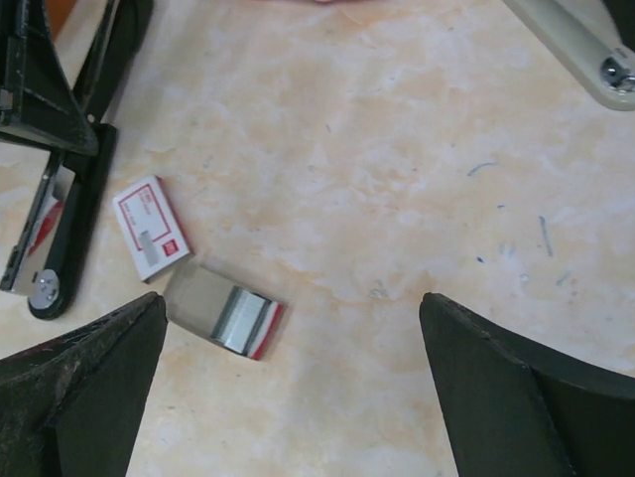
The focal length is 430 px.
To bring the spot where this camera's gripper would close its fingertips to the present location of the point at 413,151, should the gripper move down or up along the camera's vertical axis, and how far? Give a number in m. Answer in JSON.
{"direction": "up", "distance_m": 0.078}

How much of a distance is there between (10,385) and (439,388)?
110 millimetres

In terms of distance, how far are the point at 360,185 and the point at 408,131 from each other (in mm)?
48

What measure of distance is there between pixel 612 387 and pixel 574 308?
190 millimetres

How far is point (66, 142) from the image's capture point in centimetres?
28.4

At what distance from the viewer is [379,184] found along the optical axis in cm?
28.0

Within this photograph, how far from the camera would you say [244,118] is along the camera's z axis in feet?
1.041

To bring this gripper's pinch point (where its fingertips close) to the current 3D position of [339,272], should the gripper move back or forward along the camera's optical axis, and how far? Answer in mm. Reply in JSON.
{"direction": "forward", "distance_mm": 120}

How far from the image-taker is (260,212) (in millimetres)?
292

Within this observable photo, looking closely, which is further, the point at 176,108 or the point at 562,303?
the point at 176,108

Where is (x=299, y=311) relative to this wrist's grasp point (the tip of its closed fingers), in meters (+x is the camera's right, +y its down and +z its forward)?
(-0.004, 0.024, 0.118)

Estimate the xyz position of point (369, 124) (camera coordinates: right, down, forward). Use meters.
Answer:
(0.035, -0.077, 0.294)

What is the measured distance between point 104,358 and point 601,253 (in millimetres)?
252

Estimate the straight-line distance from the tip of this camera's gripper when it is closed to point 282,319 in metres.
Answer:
0.123

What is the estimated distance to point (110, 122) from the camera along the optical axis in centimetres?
34.5

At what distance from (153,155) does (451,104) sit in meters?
0.220

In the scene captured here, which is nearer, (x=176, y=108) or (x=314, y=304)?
(x=314, y=304)

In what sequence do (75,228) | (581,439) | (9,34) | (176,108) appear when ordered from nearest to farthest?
(581,439), (9,34), (75,228), (176,108)

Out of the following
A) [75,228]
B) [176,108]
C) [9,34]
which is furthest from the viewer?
[176,108]

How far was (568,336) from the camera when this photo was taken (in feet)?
0.761

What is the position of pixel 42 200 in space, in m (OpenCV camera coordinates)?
(-0.189, -0.026, 0.288)

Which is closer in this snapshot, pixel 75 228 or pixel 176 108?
pixel 75 228

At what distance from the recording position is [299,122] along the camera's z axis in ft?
1.005

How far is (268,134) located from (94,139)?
130 millimetres

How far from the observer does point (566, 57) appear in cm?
27.3

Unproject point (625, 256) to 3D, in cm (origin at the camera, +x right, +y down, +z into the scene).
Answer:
(16.9, 1.0, 23.7)

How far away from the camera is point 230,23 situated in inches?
13.70
